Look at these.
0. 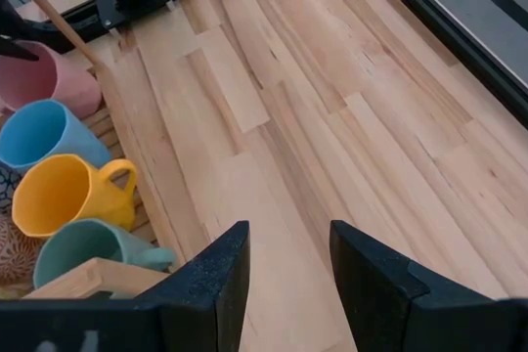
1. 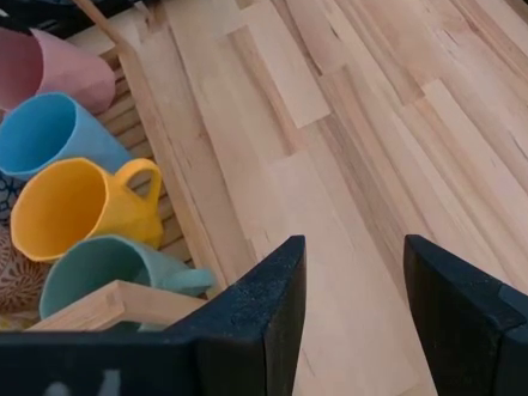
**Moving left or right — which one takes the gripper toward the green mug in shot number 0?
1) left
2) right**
1

